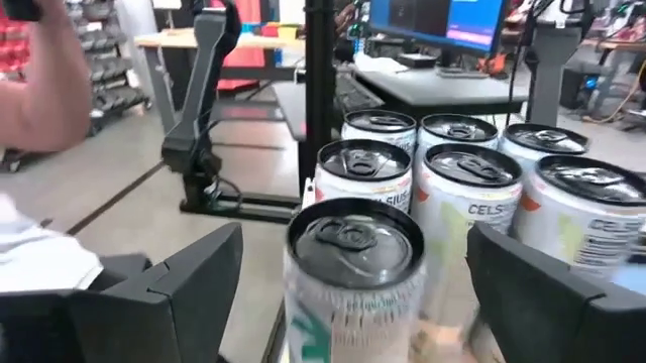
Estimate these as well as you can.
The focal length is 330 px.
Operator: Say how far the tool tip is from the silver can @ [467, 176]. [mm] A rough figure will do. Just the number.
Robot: 92
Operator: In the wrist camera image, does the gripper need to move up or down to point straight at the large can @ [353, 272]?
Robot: down
